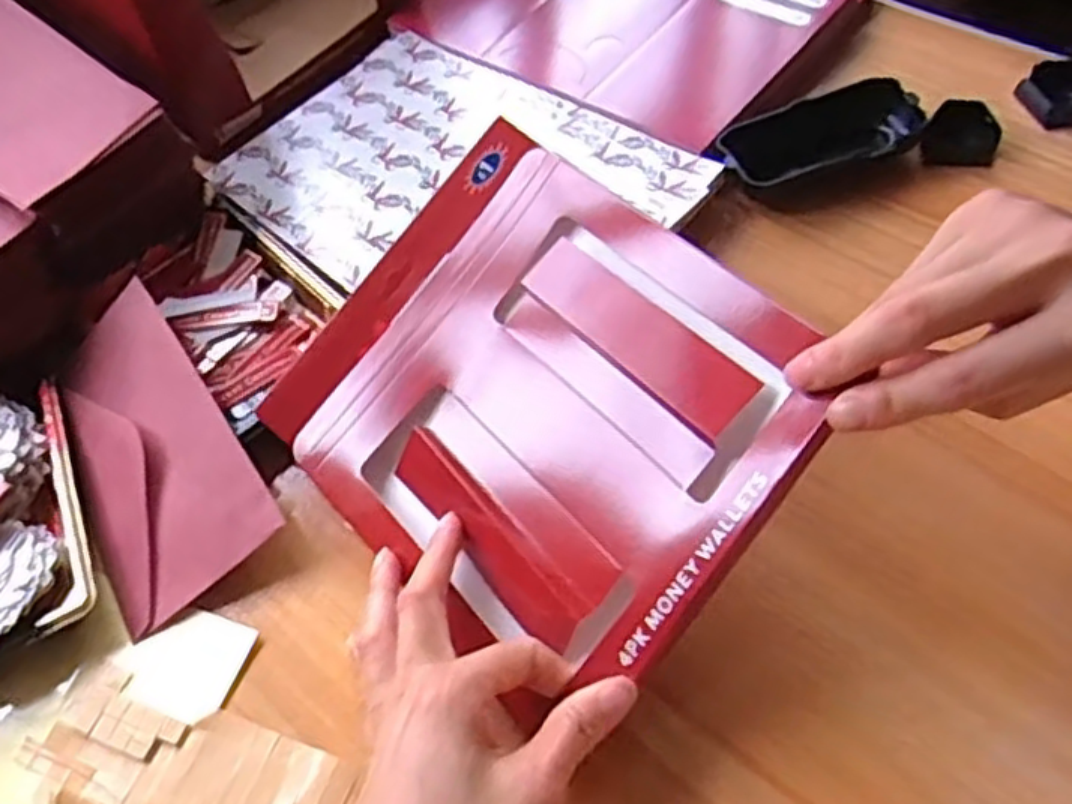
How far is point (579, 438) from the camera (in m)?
0.395
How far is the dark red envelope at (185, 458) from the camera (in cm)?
47.3
